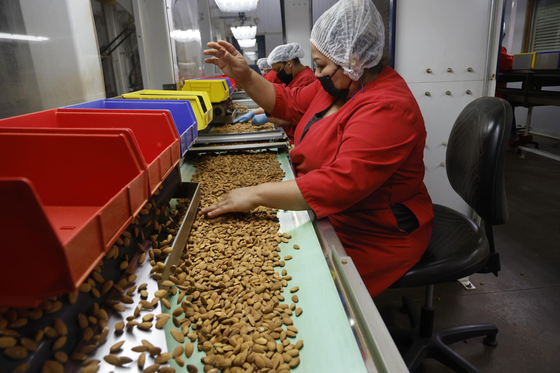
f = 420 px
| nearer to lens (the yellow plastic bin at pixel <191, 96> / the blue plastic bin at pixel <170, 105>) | blue plastic bin |
